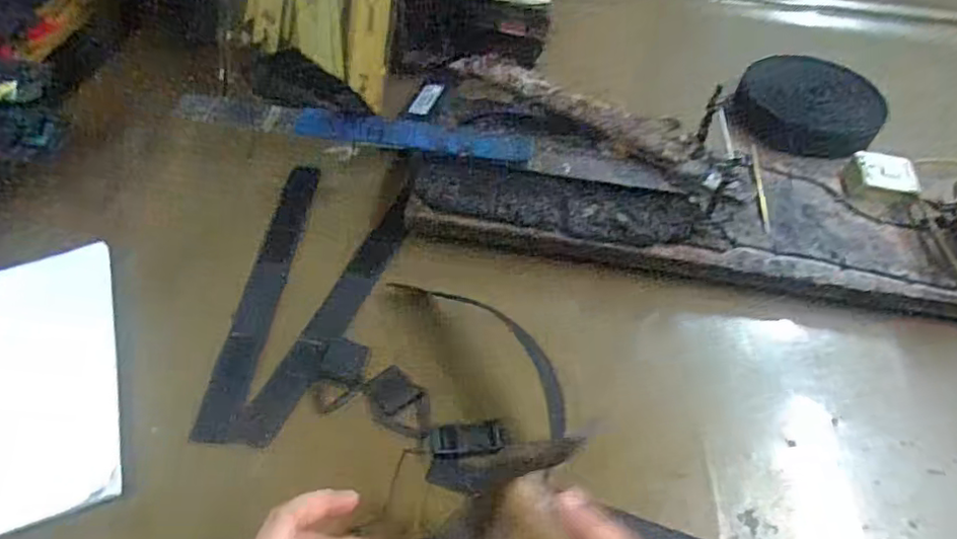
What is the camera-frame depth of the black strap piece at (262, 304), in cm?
47.3
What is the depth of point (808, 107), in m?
0.611
